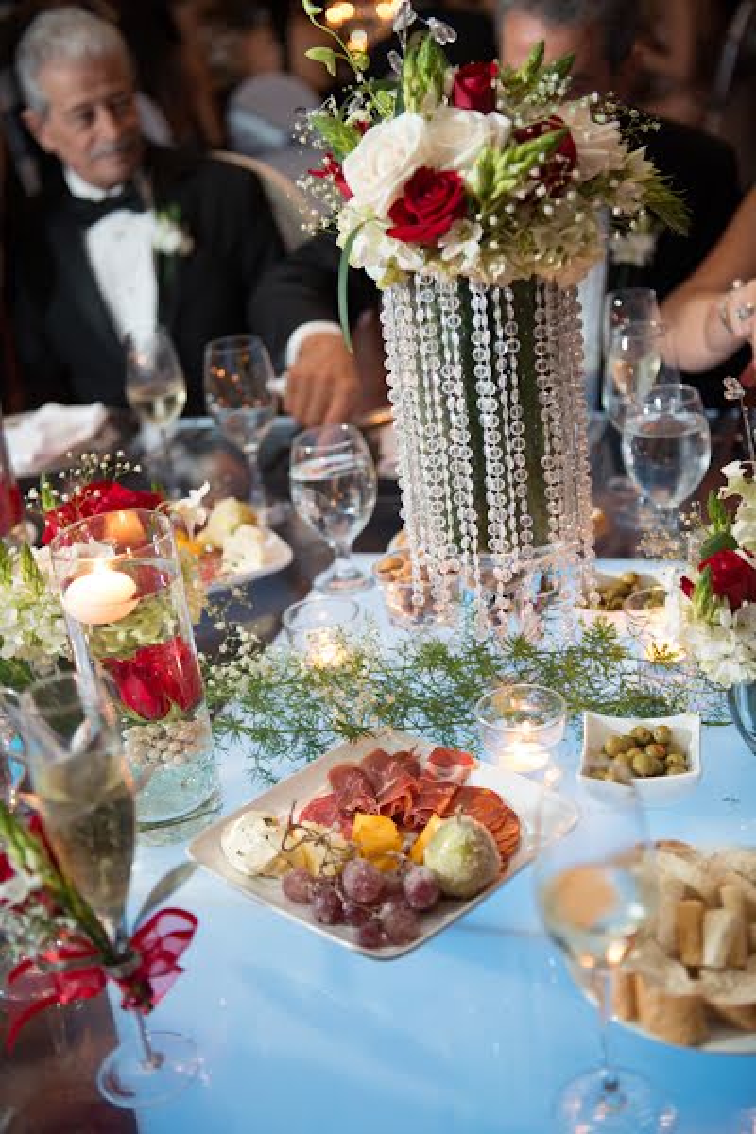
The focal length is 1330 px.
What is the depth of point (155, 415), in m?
2.52
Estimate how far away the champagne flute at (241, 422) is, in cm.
240.6
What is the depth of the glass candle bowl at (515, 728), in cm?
149.8
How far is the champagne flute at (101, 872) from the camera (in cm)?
111.8
